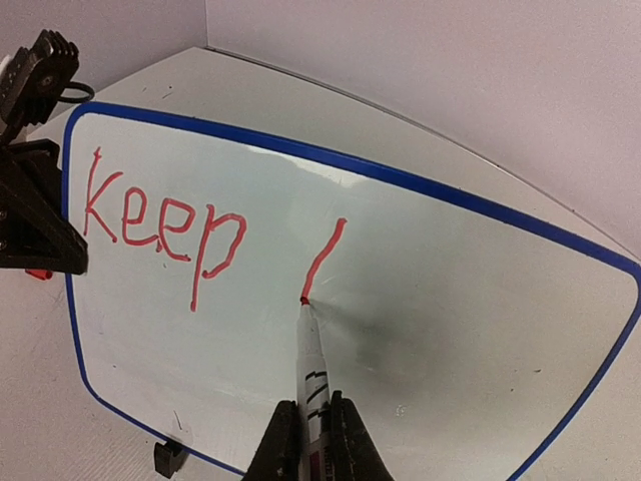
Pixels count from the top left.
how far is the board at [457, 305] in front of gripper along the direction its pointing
4.1 centimetres
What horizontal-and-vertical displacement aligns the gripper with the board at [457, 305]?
Right 5.5 centimetres, up 0.9 centimetres
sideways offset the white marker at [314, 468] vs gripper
Left 0.2 centimetres
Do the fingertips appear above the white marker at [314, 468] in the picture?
Yes
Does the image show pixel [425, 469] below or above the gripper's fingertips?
Below
